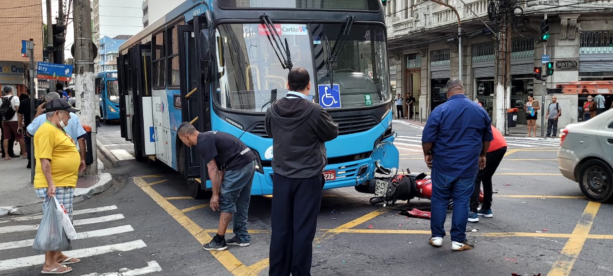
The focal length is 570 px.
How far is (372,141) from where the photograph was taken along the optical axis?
766 centimetres

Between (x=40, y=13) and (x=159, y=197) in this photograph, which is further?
(x=40, y=13)

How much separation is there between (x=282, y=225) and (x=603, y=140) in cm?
557

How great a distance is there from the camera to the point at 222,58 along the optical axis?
7.33 meters

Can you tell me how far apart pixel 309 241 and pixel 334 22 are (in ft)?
12.8

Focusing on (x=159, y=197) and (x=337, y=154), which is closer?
(x=337, y=154)

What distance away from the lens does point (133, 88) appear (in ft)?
41.8

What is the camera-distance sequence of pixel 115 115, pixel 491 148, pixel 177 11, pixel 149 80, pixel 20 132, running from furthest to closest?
1. pixel 115 115
2. pixel 20 132
3. pixel 149 80
4. pixel 177 11
5. pixel 491 148

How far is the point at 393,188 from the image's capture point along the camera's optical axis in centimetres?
793

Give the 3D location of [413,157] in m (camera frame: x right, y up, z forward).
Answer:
(2.88, -0.51, 15.14)

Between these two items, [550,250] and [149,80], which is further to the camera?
[149,80]

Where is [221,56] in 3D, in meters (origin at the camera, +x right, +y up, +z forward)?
(-1.08, 1.04, 7.33)

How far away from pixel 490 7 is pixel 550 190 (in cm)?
1719

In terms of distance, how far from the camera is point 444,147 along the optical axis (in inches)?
230

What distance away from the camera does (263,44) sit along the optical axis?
7344mm

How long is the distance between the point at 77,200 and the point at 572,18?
74.9 feet

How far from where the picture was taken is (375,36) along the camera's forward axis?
8.05m

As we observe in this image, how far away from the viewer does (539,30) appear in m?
26.3

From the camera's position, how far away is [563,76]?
25.9 meters

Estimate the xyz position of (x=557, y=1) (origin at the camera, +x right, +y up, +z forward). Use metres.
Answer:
(11.41, 6.18, 25.24)

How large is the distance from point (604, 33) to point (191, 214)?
23.6 meters

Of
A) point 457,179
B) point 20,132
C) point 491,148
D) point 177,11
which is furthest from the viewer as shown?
point 20,132

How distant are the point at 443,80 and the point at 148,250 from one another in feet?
101
